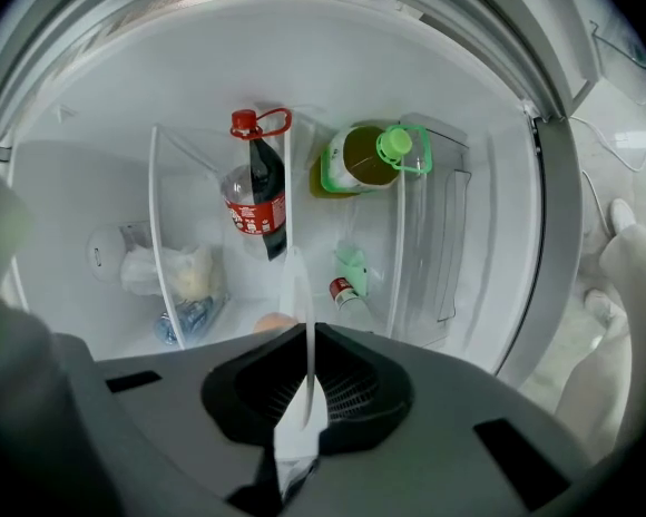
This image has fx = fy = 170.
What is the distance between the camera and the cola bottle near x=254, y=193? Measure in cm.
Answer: 20.8 centimeters
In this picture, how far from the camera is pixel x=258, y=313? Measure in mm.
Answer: 437 millimeters
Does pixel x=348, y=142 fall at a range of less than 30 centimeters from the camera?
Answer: yep
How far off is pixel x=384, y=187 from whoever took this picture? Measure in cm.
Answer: 23.5 centimeters
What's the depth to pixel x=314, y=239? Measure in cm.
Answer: 49.9 centimeters
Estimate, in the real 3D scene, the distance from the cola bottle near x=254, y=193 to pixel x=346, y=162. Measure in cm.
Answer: 13.1 centimeters
